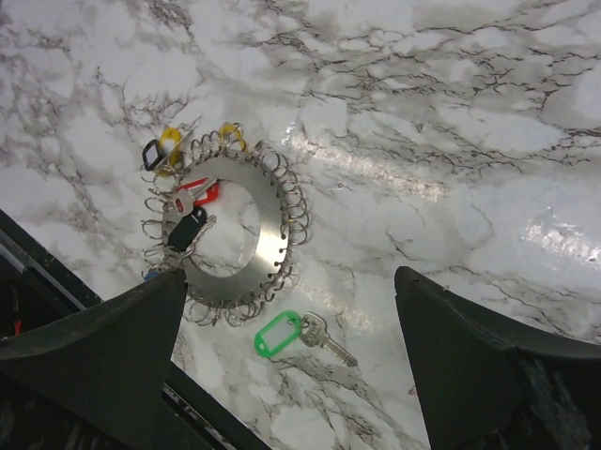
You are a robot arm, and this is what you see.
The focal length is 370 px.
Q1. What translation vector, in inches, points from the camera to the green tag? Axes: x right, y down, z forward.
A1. -0.6, 3.3, 11.6

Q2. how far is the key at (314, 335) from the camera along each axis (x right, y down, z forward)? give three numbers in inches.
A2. 0.3, 3.3, 11.2

